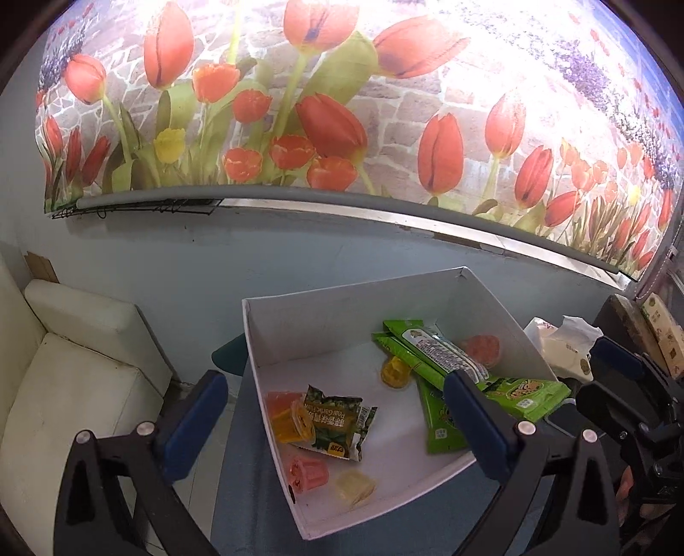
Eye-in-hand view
Need depth of the tissue pack located at [560, 342] from the camera. Answer in centimeters.
=> 28.6 centimeters
So is the small yellow cup located at [395, 372] further from the camera than 63 centimeters, would you say?
=> no
Estimate how far from the lens the white open box located at [342, 308] is. Answer in centimeters.
=> 28.7 centimeters
Estimate how far from the lens the pale jelly cup located at [354, 488] is. Answer in centimeters.
=> 21.9 centimeters
If you measured from the camera, would pixel [265, 274] or the orange jelly cup located at [290, 419] be closer?
=> the orange jelly cup located at [290, 419]
Can you measure the white open box located at [342, 308] to pixel [290, 249], in centimeters?
=> 16.4 centimeters
Measure how far the small yellow cup located at [395, 372] and the tissue pack located at [560, 342] are from each other. Answer in centimeters.
=> 26.7 centimeters
Need depth of the red jelly cup located at [308, 473] from the camera. Answer in centimeters.
=> 20.7 centimeters
